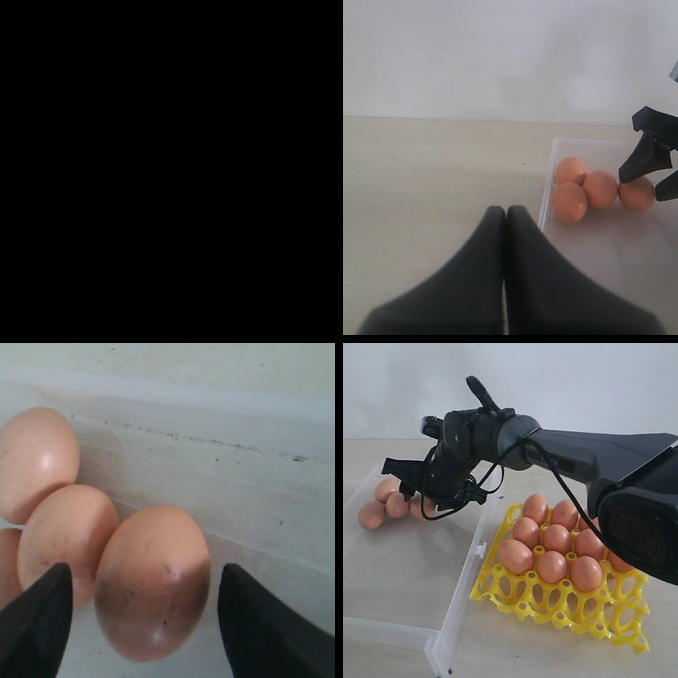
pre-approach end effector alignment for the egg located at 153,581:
Right by 0.2 cm; up by 0.6 cm.
